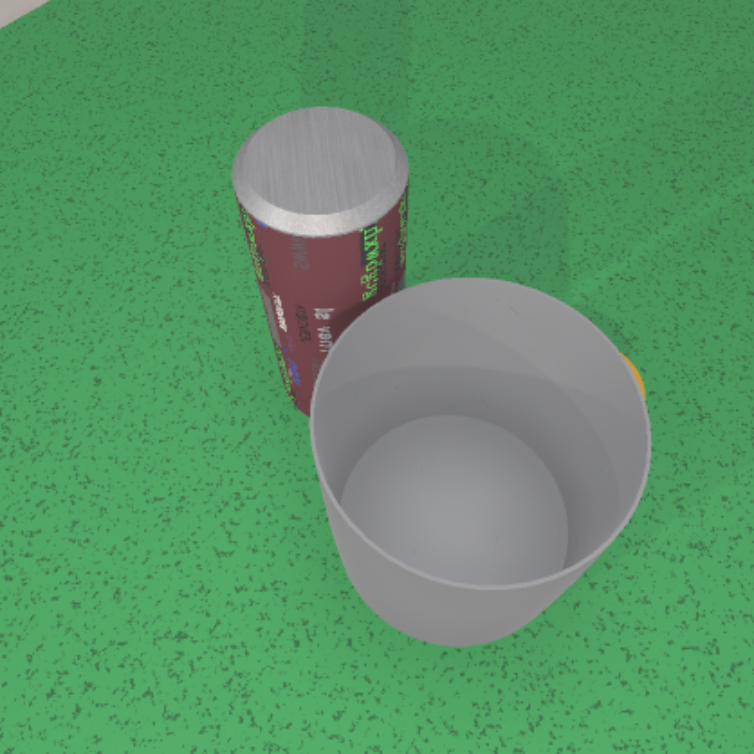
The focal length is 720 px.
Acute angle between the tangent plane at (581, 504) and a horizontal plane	88 degrees
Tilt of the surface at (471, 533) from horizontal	0 degrees
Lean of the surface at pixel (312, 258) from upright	0 degrees
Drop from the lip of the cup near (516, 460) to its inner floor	4 in
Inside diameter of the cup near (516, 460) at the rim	4 in
